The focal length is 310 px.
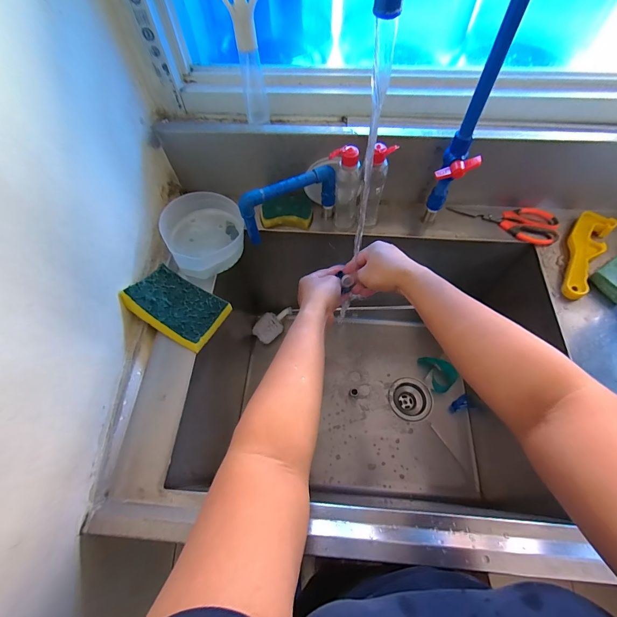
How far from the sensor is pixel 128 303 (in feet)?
1.608

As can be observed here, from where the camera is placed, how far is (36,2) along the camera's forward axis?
341 mm

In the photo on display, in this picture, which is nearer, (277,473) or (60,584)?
(277,473)

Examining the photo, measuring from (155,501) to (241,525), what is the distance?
0.903 ft

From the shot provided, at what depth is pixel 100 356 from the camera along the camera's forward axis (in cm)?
43.3

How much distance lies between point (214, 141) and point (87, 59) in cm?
19.2

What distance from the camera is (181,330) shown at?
1.614ft

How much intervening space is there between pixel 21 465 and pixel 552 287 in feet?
2.585

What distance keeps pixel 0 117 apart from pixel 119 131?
20.4cm

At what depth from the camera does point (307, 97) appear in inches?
22.61

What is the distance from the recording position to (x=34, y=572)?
0.316m

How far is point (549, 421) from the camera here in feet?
0.874

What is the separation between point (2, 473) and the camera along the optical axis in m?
0.293

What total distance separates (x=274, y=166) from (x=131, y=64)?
0.924ft

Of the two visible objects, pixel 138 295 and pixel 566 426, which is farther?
pixel 138 295

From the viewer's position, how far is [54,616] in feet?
1.098

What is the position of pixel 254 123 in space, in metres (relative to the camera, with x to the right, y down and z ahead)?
(-0.097, -0.334, 0.567)

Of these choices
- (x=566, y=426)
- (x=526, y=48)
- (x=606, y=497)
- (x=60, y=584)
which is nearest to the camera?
(x=606, y=497)

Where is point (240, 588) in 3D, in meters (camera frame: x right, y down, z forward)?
(-0.038, 0.158, 0.177)

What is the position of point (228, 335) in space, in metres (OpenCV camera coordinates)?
(-0.217, 0.074, 0.854)

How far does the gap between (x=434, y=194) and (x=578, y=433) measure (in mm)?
455

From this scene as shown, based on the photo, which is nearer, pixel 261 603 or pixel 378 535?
pixel 261 603

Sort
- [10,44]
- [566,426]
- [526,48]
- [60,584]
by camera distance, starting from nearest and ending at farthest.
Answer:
[566,426], [10,44], [60,584], [526,48]
